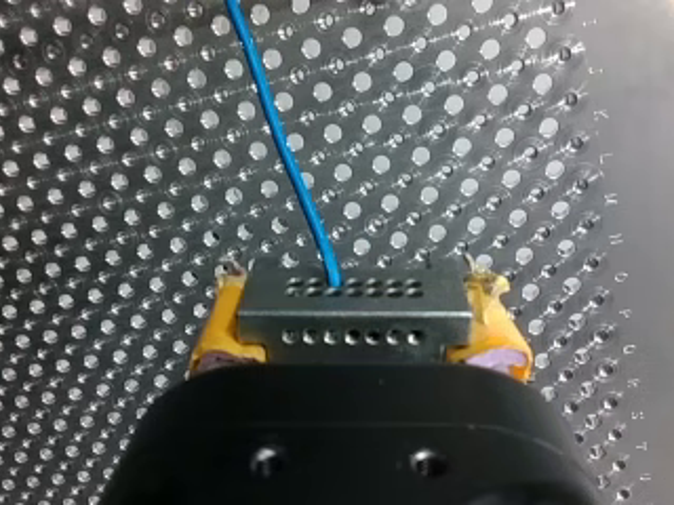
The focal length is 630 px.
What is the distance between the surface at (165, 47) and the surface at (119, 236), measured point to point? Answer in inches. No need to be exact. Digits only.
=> 4
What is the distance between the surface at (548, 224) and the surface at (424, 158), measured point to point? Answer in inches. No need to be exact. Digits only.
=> 3
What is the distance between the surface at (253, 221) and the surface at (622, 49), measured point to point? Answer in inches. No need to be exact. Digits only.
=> 8
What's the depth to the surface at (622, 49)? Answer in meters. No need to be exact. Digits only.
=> 0.28
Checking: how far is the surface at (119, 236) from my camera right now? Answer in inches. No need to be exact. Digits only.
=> 14
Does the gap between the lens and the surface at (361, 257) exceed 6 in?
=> Yes.
